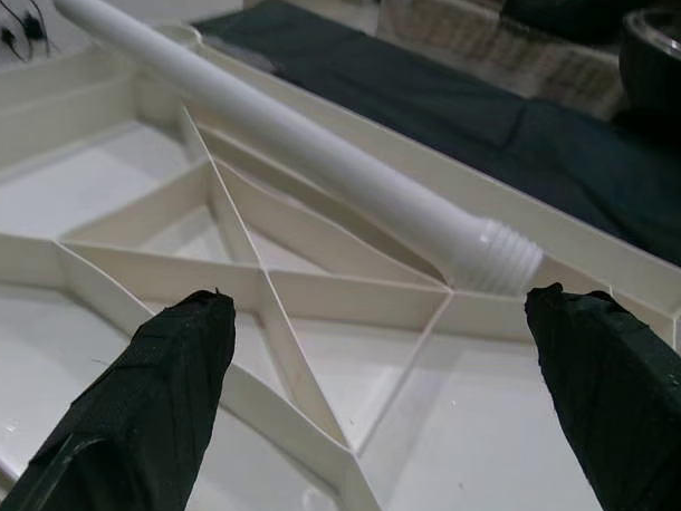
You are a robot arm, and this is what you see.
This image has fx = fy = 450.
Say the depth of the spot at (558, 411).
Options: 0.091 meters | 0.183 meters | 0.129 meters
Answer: 0.091 meters
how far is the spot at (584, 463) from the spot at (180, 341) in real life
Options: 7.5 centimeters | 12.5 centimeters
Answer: 7.5 centimeters
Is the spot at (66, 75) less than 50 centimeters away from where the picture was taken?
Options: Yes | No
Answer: Yes
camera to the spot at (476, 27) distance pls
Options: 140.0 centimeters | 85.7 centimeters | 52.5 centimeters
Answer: 85.7 centimeters
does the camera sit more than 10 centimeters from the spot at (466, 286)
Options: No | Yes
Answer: Yes
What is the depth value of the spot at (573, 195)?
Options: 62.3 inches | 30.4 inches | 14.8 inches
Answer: 14.8 inches
